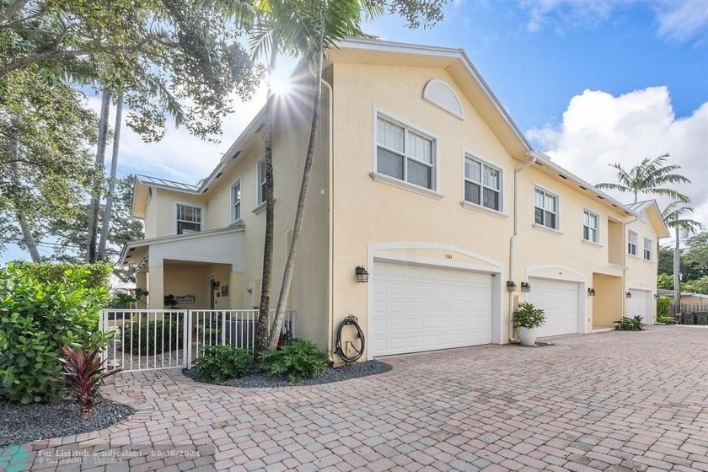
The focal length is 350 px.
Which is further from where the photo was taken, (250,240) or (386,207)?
(250,240)

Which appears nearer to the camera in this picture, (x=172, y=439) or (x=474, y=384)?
(x=172, y=439)

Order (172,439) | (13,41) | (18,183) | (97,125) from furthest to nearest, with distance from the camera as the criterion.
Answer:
(97,125), (18,183), (13,41), (172,439)

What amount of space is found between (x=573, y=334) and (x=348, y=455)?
14413mm

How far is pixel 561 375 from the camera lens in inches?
271

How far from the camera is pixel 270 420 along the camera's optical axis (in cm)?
435

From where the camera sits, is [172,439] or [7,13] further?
[7,13]

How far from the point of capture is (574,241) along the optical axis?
14688 mm

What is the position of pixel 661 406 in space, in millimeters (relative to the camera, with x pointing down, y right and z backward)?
(2436, 4385, -5016)

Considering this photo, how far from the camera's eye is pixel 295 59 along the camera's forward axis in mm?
7336

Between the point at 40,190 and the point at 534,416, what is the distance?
1445 cm

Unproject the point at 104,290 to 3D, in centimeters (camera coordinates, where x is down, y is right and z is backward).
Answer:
(81, -373, -526)

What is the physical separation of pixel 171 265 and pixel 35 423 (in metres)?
12.7

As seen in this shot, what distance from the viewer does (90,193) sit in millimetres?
11656

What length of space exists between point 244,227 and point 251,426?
29.4ft

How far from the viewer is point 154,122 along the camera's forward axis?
30.3 ft

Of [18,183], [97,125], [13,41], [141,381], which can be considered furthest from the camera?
[97,125]

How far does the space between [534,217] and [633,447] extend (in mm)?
10224

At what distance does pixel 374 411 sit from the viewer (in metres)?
4.72

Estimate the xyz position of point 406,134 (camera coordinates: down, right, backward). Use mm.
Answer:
(-2599, 1348, -8992)

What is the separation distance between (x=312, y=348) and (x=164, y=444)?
10.7 ft

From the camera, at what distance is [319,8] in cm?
629

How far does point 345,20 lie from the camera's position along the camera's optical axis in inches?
264
